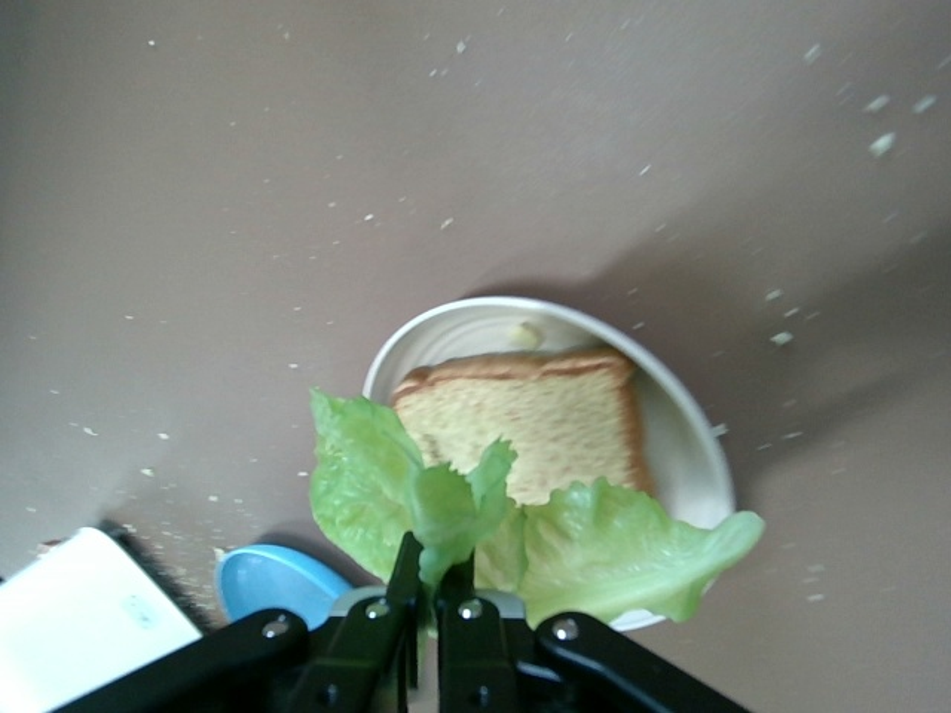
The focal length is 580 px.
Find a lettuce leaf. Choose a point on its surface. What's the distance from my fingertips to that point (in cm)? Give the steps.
Where the fingertips would meet: pixel (441, 568), depth ≈ 16.4 cm
Lettuce leaf: pixel (599, 550), depth ≈ 16.5 cm
Forward = object depth - fingertip depth = 16.5 - 16.4 = 0.1 cm
Right of the fingertips ≈ 4.6 cm
Down from the fingertips ≈ -0.5 cm
Straight-line distance = sqrt(forward^2 + right^2 + down^2) = sqrt(0.1^2 + 4.6^2 + (-0.5)^2) = 4.6 cm
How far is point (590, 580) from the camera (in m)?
0.162
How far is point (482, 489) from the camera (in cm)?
16.3
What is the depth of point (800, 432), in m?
0.243
